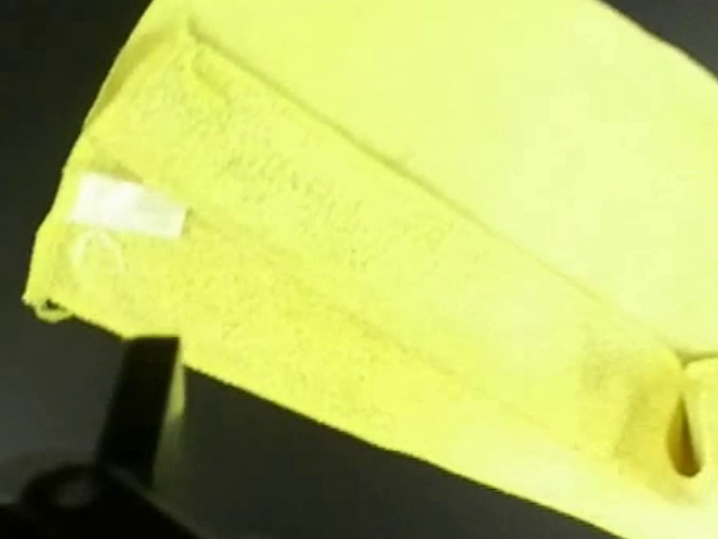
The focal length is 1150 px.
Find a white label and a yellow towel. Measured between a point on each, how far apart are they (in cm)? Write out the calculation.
White label: pixel (126, 205), depth ≈ 39.1 cm
Yellow towel: pixel (525, 115), depth ≈ 40.7 cm
Offset in the image plane ≈ 14.2 cm
Depth offset = 40.7 − 39.1 = 1.6 cm
Total distance = √(offset in the image plane² + depth offset²) = √(14.2² + 1.6²) = 14.3 cm
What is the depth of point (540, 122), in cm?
40.8
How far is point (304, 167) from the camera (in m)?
0.40
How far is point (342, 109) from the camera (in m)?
0.40
